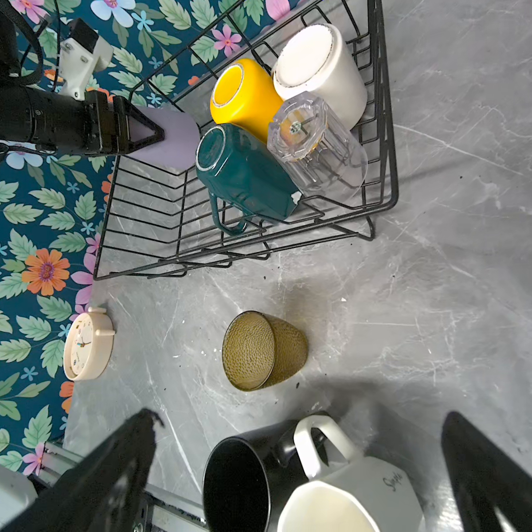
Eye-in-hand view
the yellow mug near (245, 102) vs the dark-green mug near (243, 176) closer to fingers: the dark-green mug
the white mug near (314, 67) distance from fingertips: 30.4 cm
